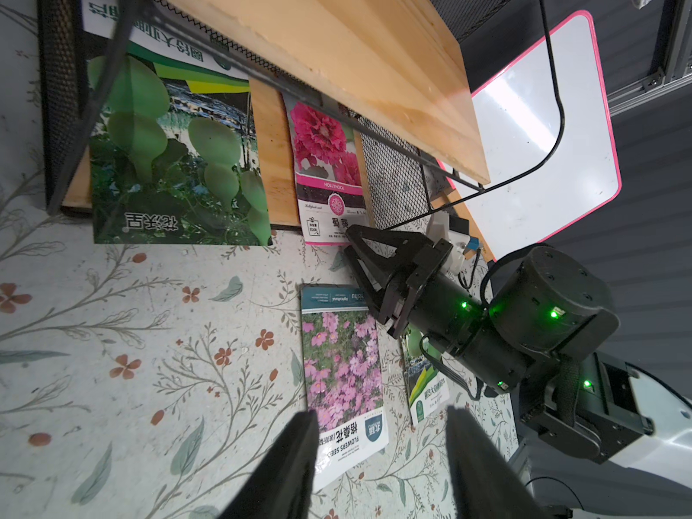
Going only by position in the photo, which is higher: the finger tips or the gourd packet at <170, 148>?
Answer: The gourd packet at <170, 148> is higher in the photo.
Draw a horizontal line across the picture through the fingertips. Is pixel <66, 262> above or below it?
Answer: Pixel <66, 262> appears above the fingertips in the picture.
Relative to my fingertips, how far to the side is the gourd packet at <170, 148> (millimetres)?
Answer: Approximately 146 millimetres to the left.
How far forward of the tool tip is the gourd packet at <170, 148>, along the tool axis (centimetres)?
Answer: About 15.3 centimetres.
